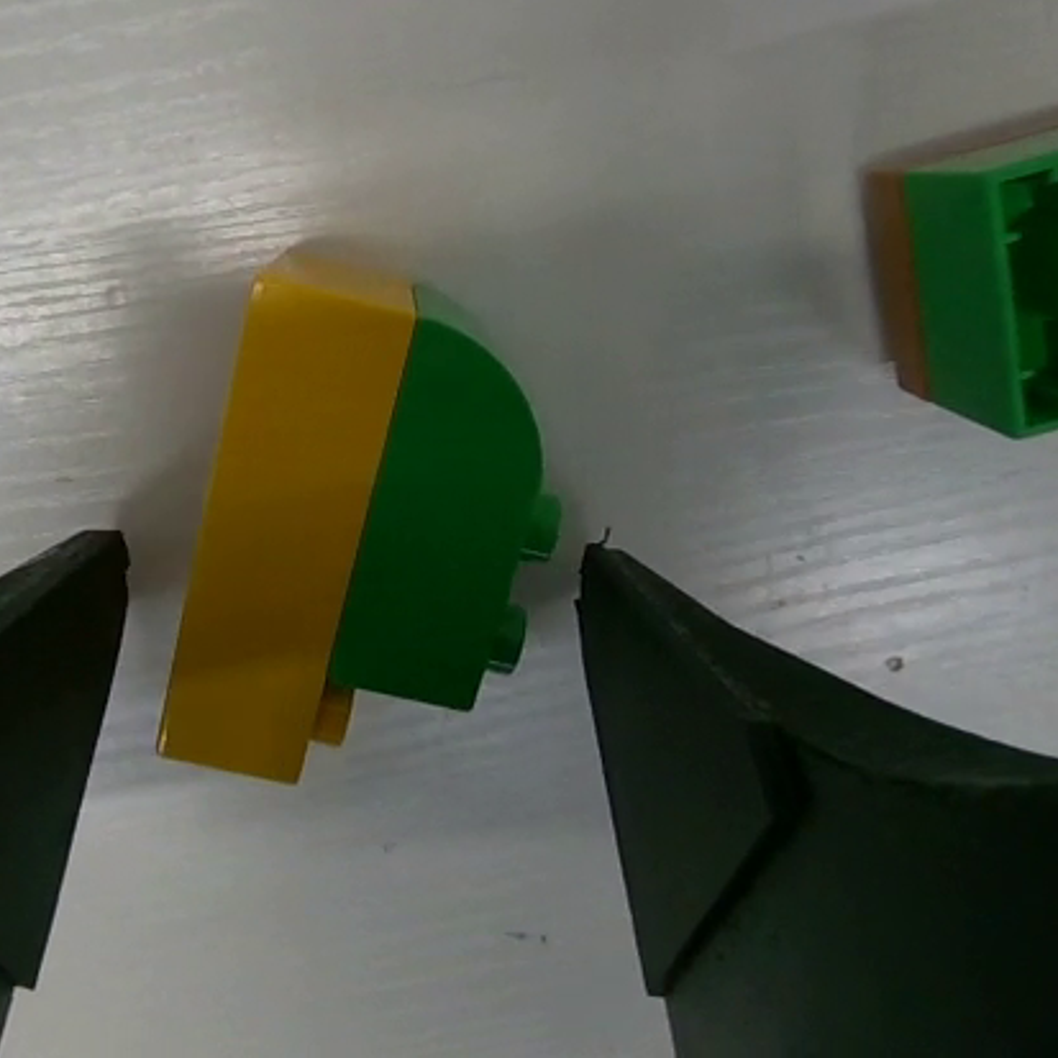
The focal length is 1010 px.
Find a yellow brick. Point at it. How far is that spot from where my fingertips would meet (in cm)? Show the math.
Where the fingertips would meet: pixel (345, 565), depth ≈ 14.9 cm
Yellow brick: pixel (326, 326), depth ≈ 11.6 cm
Forward = object depth − fingertip depth = 11.6 − 14.9 = -3.3 cm
Right of the fingertips ≈ -0.1 cm
Down from the fingertips ≈ -3.1 cm
Straight-line distance = √(forward² + right² + down²) = √((-3.3)² + (-0.1)² + (-3.1)²) = 4.5 cm
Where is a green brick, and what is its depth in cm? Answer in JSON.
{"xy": [1056, 239], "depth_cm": 11.5}
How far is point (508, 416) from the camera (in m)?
0.119
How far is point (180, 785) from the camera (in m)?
0.167
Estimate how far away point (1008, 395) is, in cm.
11.7
